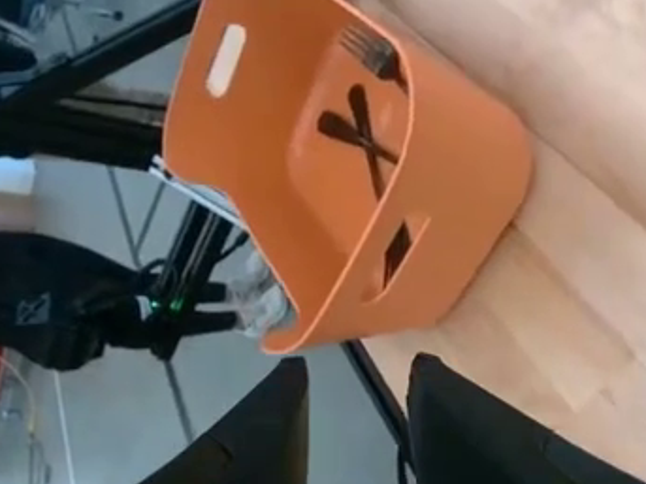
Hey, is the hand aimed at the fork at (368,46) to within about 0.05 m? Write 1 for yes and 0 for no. 0
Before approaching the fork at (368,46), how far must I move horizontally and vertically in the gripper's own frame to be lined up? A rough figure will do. right by 0.04 m and up by 0.06 m
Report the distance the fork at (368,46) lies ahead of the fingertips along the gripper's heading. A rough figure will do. approximately 0.42 m
